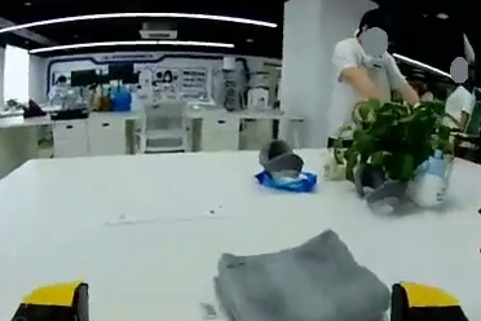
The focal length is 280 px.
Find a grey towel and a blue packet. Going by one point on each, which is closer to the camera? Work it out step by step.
Grey towel: pixel (299, 303), depth ≈ 28.3 cm
Blue packet: pixel (304, 183), depth ≈ 75.6 cm
Compare the depths: 28.3 < 75.6
Closer to the camera: grey towel
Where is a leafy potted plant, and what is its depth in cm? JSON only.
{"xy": [396, 135], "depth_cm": 66.1}
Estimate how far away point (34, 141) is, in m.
2.57
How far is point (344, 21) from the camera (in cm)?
323.4
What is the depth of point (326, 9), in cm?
314.9
